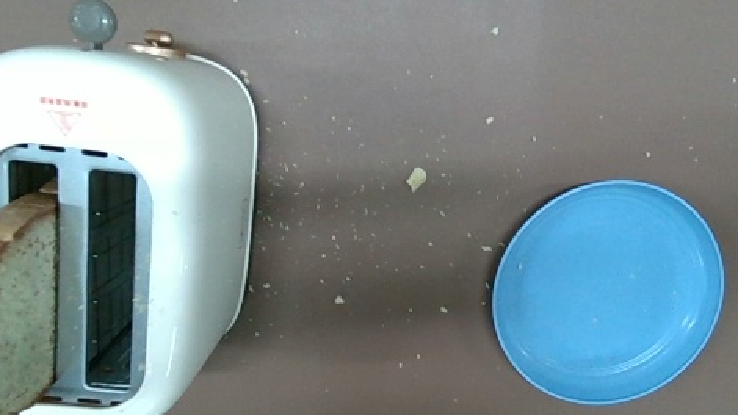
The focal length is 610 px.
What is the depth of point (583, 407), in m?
0.559
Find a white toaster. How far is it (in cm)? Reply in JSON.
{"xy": [151, 176], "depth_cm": 32.3}
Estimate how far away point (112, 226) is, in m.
0.360
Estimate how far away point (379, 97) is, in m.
0.485
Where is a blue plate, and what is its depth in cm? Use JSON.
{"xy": [608, 288], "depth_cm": 52.9}
